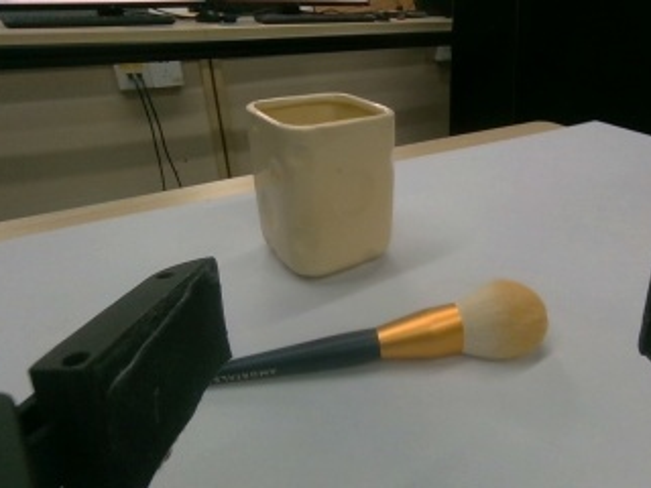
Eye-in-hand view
(1) Roughly how long would you say the cup is?
Solution: Approx. 13.6 centimetres
(2) What's the actual width across the cup?
Solution: Approx. 9.5 centimetres
